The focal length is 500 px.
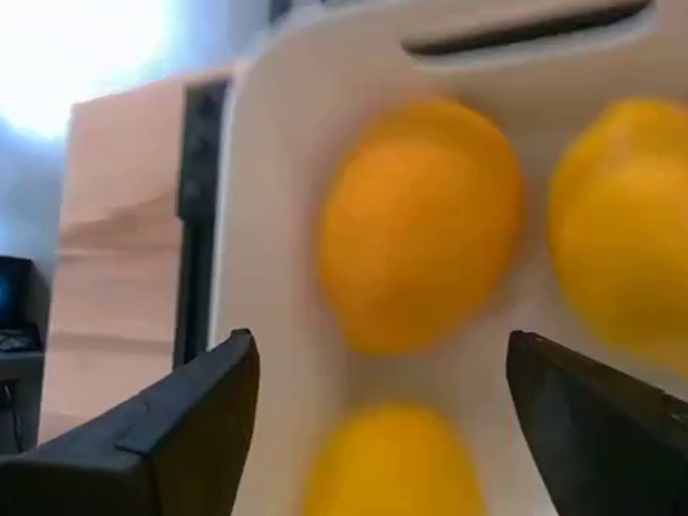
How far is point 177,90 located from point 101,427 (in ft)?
0.715

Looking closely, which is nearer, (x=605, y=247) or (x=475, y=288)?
(x=605, y=247)

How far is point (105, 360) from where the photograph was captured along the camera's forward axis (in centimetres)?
24.8

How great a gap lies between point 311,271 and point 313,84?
57 millimetres

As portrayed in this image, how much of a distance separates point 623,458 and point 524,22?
103mm

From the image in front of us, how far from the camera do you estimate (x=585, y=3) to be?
0.116 m

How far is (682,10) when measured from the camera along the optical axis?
0.108 metres

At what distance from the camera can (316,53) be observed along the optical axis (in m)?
0.143

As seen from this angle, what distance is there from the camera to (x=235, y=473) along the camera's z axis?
8.9 cm

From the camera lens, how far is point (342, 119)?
0.154m

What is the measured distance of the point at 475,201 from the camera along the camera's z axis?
0.437 feet

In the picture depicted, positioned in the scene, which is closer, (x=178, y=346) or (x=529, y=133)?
(x=529, y=133)

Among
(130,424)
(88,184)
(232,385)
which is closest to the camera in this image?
(130,424)

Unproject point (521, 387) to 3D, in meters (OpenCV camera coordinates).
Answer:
(0.035, 0.026, 0.099)

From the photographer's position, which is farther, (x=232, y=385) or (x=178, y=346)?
(x=178, y=346)

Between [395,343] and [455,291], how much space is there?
24mm

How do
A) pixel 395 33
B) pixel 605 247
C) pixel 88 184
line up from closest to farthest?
pixel 605 247, pixel 395 33, pixel 88 184

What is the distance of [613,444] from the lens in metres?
0.071

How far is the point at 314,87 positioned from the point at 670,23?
90mm

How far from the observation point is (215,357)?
9.1 cm

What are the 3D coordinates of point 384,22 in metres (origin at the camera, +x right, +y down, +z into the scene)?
(0.010, -0.061, 0.131)

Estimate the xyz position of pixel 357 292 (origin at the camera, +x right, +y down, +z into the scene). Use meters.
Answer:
(0.004, 0.010, 0.141)

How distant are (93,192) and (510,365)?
241mm
